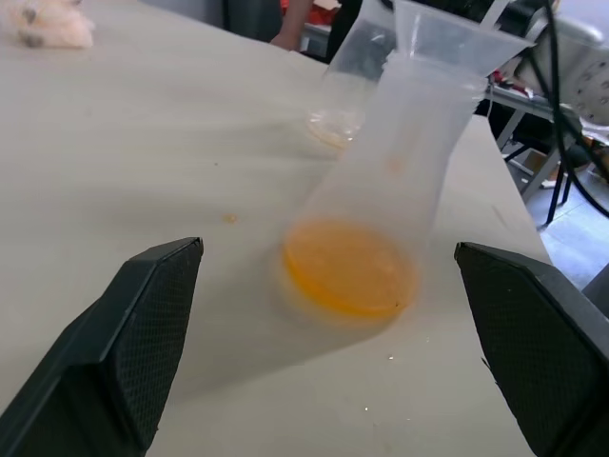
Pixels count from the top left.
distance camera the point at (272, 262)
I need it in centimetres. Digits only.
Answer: 22.8
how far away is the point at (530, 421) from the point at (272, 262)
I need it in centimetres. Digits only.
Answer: 17.0
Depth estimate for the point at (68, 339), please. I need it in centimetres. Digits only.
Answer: 5.9
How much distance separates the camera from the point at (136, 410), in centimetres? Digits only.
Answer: 6.3
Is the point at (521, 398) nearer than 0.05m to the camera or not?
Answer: No
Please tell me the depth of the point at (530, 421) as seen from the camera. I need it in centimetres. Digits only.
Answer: 7.0
